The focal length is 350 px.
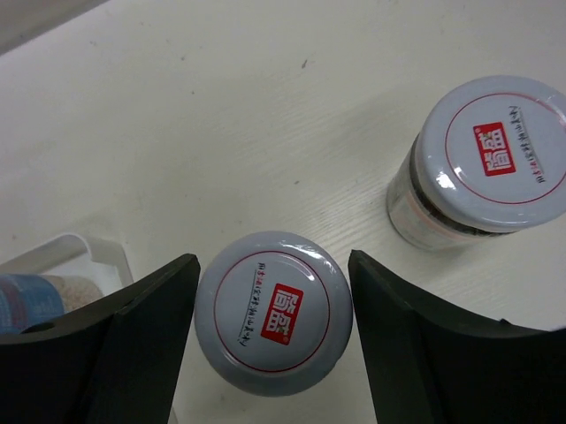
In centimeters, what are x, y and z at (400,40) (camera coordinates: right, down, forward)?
(8.3, -12.6, 24.8)

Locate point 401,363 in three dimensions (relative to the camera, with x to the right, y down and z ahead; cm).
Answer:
(2.8, 3.6, 8.3)

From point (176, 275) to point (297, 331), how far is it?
46 millimetres

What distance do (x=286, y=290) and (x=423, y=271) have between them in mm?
128

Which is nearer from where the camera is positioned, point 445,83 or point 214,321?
point 214,321

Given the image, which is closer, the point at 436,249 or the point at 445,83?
the point at 436,249

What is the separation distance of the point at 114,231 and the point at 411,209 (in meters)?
0.201

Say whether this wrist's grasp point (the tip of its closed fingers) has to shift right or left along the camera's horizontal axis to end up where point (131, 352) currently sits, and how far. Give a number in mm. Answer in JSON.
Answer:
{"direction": "left", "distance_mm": 33}

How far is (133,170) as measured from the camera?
25.6cm

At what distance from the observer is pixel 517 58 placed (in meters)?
0.234

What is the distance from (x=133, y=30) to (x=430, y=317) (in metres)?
0.312

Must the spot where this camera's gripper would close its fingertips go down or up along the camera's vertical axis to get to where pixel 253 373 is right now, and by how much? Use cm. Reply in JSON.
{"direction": "down", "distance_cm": 3.4}

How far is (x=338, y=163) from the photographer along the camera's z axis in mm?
236

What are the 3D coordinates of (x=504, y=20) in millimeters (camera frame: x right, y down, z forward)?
(154, -136, 240)

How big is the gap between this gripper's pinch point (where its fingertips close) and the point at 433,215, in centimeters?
7.2

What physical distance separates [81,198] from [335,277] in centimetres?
21.9

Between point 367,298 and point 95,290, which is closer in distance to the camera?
point 367,298

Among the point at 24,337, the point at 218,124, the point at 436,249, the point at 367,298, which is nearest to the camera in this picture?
the point at 24,337

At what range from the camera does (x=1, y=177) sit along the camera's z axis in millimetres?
271

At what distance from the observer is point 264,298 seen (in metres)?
0.119

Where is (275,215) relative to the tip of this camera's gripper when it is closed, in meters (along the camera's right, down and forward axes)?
(-0.001, -0.019, 0.085)

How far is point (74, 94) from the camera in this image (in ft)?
0.912

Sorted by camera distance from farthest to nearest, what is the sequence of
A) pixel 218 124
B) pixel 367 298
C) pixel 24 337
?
pixel 218 124, pixel 367 298, pixel 24 337

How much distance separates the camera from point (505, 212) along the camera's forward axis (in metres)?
0.126

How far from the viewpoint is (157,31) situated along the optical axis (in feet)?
0.914

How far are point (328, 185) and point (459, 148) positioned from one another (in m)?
0.109

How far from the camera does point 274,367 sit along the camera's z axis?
115 mm
